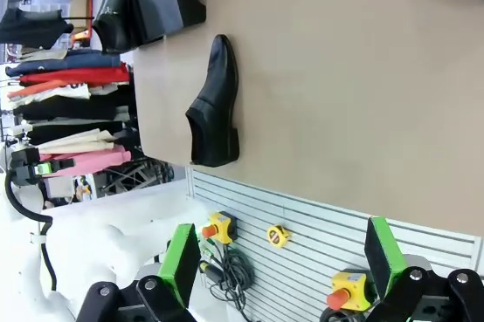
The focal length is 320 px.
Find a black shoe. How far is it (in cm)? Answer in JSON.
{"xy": [216, 147], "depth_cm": 62.5}
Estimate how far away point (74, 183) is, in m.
3.286
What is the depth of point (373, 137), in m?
0.441
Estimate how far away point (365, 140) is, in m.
0.451
